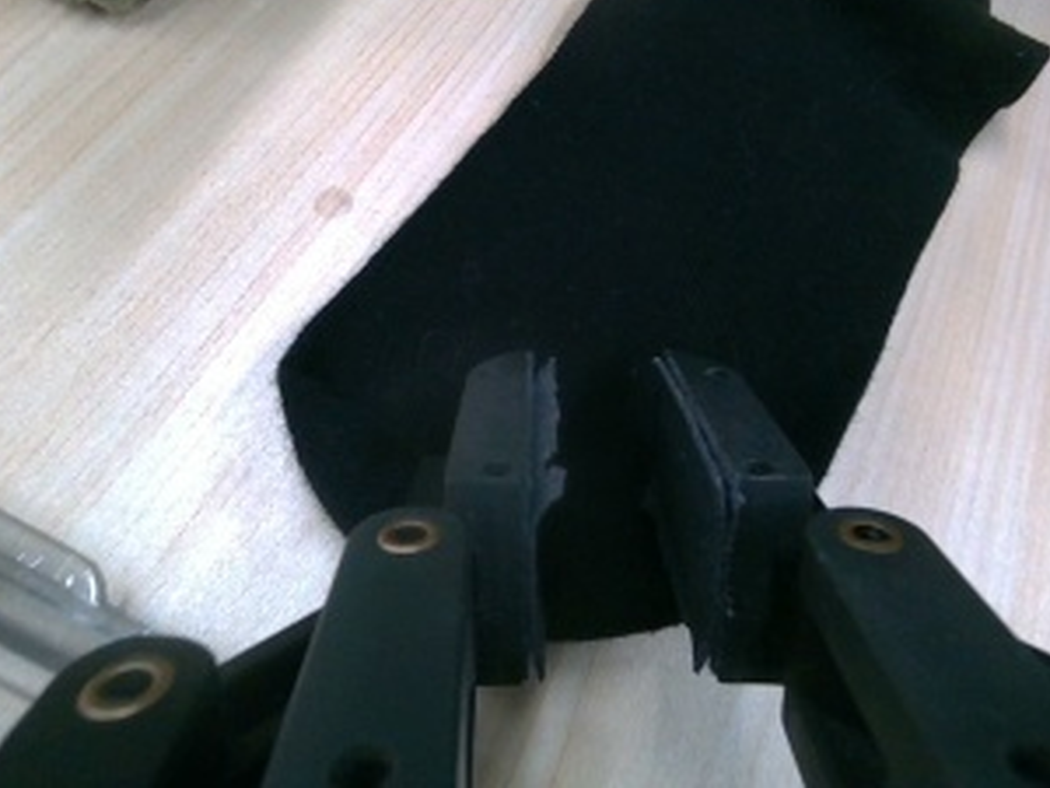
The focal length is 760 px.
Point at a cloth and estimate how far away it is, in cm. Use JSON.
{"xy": [691, 201], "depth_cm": 12.2}
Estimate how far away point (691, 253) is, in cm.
11.6
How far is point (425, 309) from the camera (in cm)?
10.1
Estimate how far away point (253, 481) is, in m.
0.105
